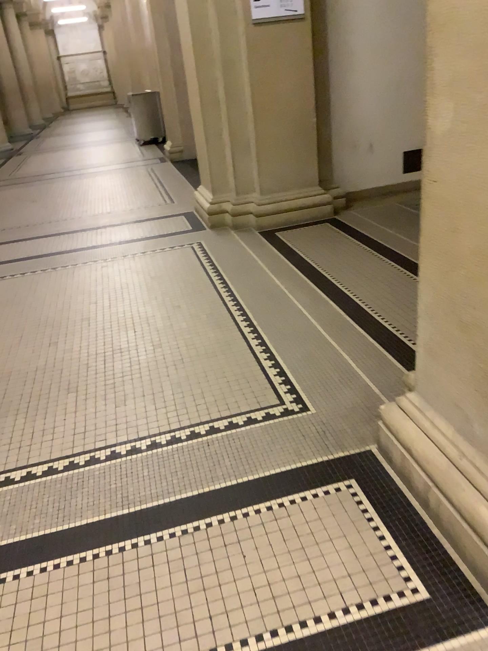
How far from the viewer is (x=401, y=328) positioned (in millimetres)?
2783

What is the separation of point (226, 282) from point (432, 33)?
2496 millimetres

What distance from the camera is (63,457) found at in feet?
7.04

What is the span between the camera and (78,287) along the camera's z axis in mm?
3941

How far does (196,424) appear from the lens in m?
2.24

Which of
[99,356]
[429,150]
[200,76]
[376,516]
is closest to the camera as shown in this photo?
[429,150]

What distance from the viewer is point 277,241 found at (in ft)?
14.4

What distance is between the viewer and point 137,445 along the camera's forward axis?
2164mm

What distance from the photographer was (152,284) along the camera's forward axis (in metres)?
3.82

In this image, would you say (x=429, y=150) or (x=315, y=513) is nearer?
(x=429, y=150)

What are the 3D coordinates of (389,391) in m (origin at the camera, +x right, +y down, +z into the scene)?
(0.62, 0.31, 2.31)

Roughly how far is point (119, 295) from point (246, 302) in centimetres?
95

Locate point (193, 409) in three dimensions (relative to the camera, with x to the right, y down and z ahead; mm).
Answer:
(-215, 394, 2350)

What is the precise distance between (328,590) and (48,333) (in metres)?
2.35

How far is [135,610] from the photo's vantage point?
58.9 inches

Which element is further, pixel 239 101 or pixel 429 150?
pixel 239 101

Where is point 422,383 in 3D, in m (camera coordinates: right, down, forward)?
(0.58, 0.21, 1.75)

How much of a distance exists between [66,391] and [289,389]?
1077mm

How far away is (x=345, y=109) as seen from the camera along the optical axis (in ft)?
15.8

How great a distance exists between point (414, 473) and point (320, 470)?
34 cm

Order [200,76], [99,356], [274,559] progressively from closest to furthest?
[274,559] → [99,356] → [200,76]

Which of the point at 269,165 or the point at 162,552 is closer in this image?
the point at 162,552

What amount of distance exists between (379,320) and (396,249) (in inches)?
46.3
